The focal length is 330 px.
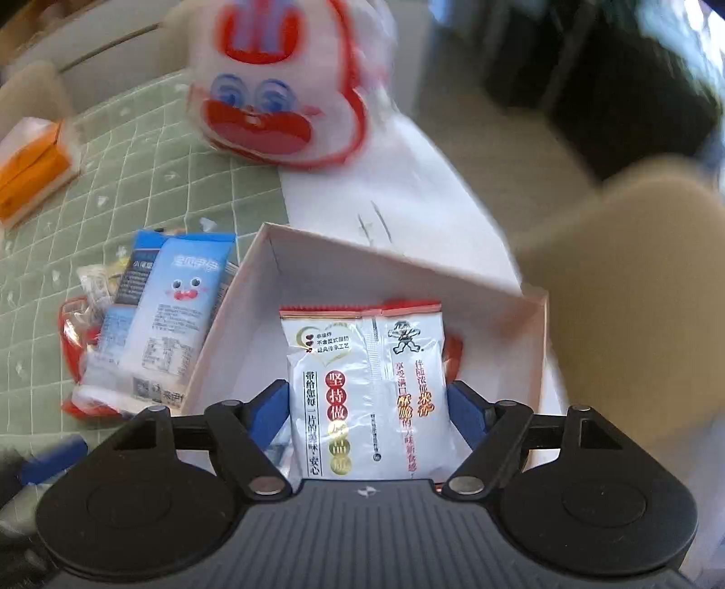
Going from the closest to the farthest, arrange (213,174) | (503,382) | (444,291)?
(444,291), (503,382), (213,174)

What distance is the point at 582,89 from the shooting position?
4.467 feet

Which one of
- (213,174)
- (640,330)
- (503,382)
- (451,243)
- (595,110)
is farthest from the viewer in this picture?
(595,110)

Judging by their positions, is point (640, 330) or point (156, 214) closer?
point (156, 214)

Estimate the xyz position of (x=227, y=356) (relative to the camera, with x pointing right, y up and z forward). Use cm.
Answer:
(-8.5, -3.1, 19.4)

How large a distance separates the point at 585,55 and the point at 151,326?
2.23 m

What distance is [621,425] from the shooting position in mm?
393

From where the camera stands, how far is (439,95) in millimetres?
1761

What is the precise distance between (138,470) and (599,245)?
590mm

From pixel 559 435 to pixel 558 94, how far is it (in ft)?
7.58

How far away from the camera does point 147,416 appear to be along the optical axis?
73 millimetres

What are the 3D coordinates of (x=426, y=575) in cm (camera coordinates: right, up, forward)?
(0.9, -3.9, 3.7)

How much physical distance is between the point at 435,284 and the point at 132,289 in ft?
0.69

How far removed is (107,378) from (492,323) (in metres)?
0.27

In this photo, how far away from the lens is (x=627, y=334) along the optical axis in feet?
1.31

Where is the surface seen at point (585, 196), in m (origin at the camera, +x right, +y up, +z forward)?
(1.197, 0.601, 1.510)

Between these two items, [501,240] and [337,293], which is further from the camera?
[501,240]

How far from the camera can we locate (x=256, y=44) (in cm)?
19.9

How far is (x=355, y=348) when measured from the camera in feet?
0.45

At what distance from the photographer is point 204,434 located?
77mm

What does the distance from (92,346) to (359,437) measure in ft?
0.78

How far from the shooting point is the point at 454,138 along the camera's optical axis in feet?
5.17

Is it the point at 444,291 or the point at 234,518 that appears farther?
the point at 444,291
